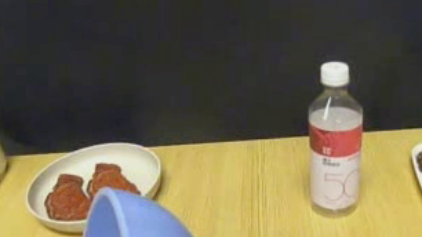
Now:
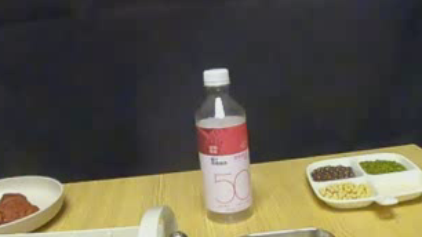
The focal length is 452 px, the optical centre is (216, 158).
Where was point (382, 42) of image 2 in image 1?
out of view
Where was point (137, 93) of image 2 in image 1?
[236, 53]
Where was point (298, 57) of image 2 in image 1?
[409, 22]
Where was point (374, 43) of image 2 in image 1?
out of view
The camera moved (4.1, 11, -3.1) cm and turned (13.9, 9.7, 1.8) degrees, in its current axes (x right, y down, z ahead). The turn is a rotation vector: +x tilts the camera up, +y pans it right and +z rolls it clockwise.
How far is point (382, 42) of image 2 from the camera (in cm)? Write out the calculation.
In image 1: out of view, so can't triangulate
Estimated depth ≈ 72.8 cm
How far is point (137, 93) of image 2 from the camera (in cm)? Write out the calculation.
In image 1: (236, 53)
Lens distortion: too large to triangulate
Estimated depth ≈ 74.7 cm
